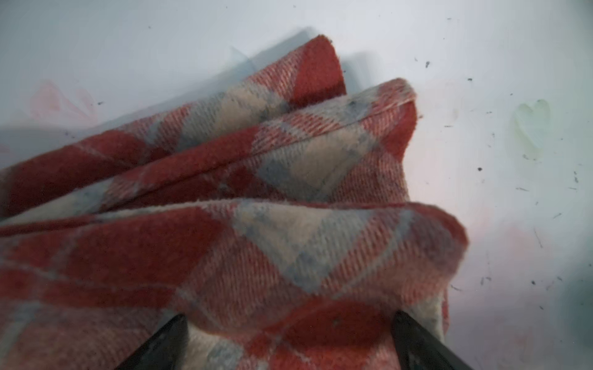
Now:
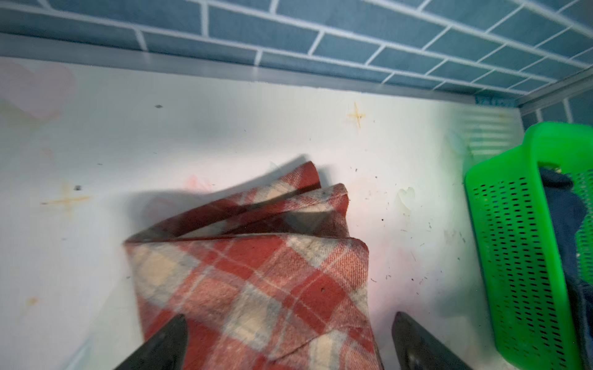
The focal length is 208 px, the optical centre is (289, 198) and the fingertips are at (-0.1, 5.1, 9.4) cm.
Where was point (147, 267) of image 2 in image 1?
out of view
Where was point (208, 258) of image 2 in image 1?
[11, 286]
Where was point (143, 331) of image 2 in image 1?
out of view
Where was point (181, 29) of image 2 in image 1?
out of view
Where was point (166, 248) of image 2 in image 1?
out of view
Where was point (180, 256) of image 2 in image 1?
out of view
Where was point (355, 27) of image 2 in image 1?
out of view
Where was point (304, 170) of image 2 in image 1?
[306, 55]
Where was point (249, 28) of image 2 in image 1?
out of view
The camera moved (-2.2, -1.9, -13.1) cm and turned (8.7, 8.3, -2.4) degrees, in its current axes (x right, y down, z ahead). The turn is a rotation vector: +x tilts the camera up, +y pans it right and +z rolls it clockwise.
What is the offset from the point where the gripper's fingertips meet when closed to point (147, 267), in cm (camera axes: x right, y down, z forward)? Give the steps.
In image 1: out of view, so can't triangulate
Depth by eye ≈ 16.7 cm
Right of the camera ≈ -11.5 cm
Down from the camera ≈ 5.1 cm
From the fingertips = (right, down, depth) − fingertips = (-11.5, 5.1, 16.7) − (-0.1, 5.1, 9.4) = (-11.4, 0.0, 7.3) cm
Between the fingers? no
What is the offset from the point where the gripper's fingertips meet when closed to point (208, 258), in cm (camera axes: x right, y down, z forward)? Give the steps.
In image 1: (11, 286)
Lens distortion: small
Corrected for the turn = (11, 286) rotated by (-8.7, -8.3, 2.4) degrees = (-136, 340)
Disparity in x = -136 − 208 = -344 px
Pixels from centre = -136 − 289 = -425 px
Depth = (focal length × move right − pixels from centre × move ahead) / disparity = (208 × (-2.2) − (-425) × (-13.1)) / (-344) = (-457.6 − 5567.5) / (-344) = -6025.1 / (-344) = 17.5 cm
Right of the camera ≈ -6.8 cm
Down from the camera ≈ 4.6 cm
From the fingertips = (right, down, depth) − fingertips = (-6.8, 4.6, 17.5) − (-0.1, 5.1, 9.4) = (-6.7, -0.5, 8.1) cm
Between the fingers? no
